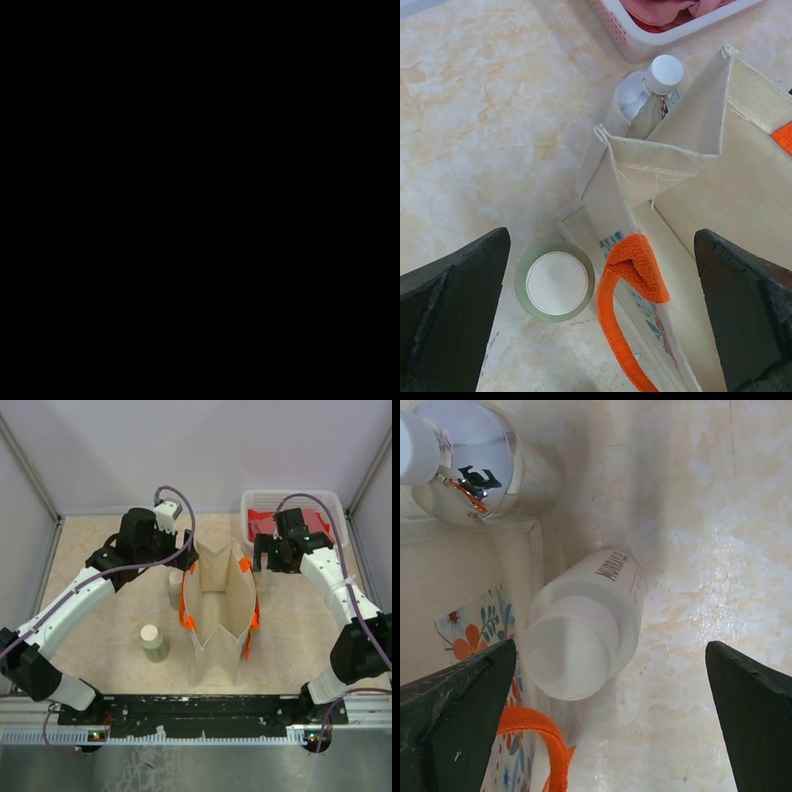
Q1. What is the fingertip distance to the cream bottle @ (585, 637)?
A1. 1.4 centimeters.

